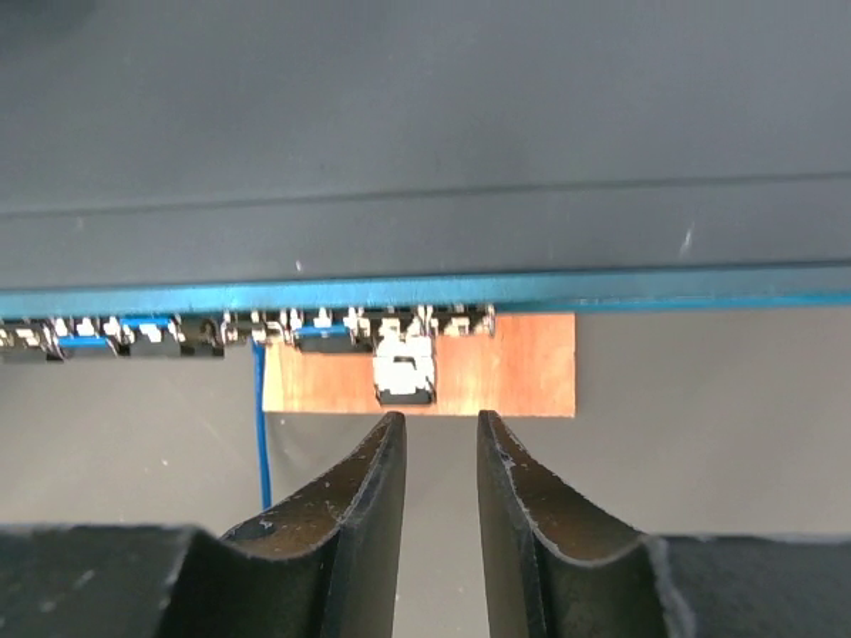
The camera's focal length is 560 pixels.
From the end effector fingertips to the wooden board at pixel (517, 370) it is 25.0 cm.
